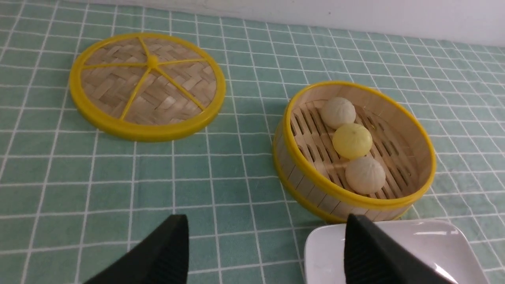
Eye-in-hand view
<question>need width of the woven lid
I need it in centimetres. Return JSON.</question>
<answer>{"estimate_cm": 22}</answer>
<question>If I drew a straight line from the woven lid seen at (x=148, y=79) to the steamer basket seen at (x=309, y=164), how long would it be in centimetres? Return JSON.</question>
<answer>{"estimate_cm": 26}</answer>
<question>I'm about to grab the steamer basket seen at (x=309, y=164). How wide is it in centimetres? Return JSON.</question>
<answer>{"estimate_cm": 20}</answer>
